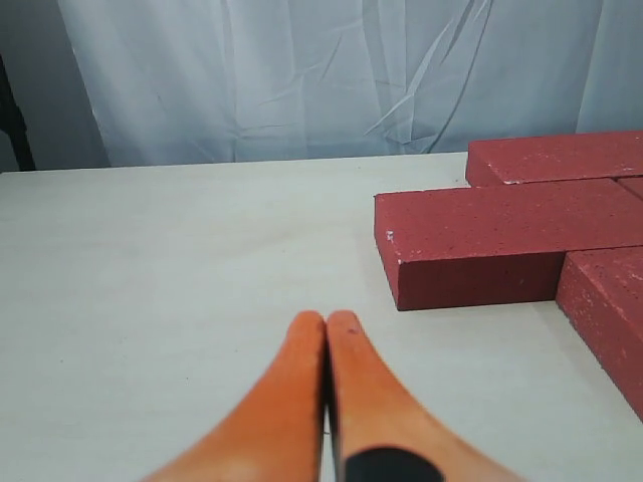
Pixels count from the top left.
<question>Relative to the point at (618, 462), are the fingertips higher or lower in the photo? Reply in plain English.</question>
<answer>The fingertips are higher in the photo.</answer>
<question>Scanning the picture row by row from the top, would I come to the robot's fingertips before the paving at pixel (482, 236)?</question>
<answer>No.</answer>
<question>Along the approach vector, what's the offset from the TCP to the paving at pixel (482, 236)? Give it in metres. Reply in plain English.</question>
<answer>Looking down the gripper's axis, the fingertips are behind the paving at pixel (482, 236) by 0.278 m.</answer>
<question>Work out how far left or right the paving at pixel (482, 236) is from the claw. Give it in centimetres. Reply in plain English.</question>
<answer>The left-right offset of the paving at pixel (482, 236) with respect to the end effector is 13.3 cm right.</answer>
